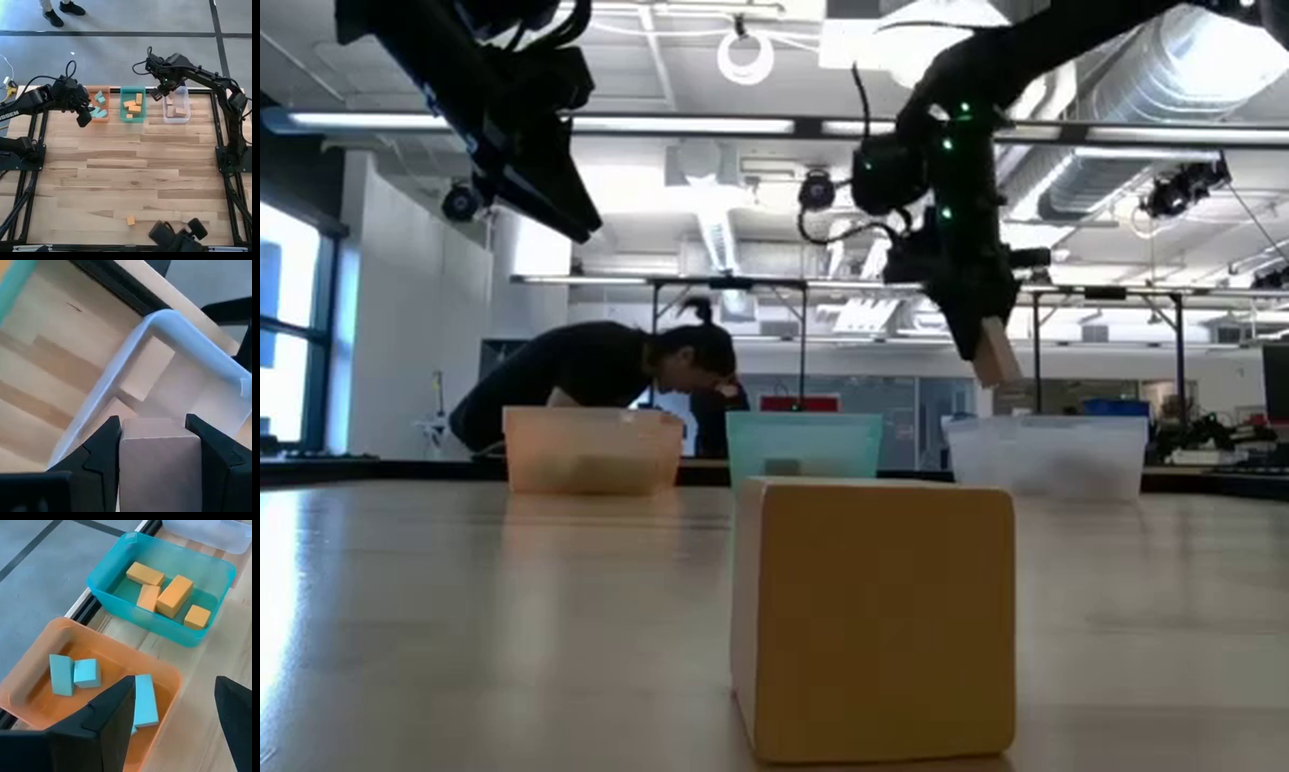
Should the TCP slide left or right to align with the green tray at column 132, row 592?
Left, judging by the image.
tcp to the green tray at column 132, row 592 along the approach axis, how far
Use mm. No need to be exact.
Roughly 296 mm.
Find the gripper-frame vertical offset from the pointing axis to the green tray at column 132, row 592. Use mm. No need to be exact.
Nudge it 13 mm up.
